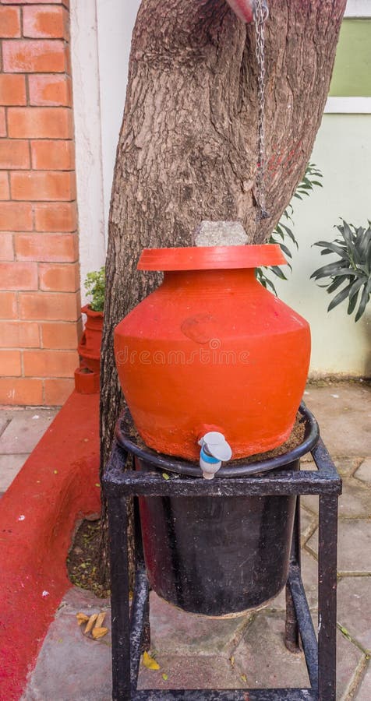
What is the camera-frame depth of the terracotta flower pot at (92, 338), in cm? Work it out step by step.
Edge pixels: (89, 306), (84, 368)
Physical size across the view ≈ 31.7 cm
Size in pixels = √((89 − 84)² + (368 − 306)²) = 62 px
Focal length ≈ 580 px
Depth = focal length × physical size / size in pixels = 580 × 31.7 / 62 = 296.5 cm
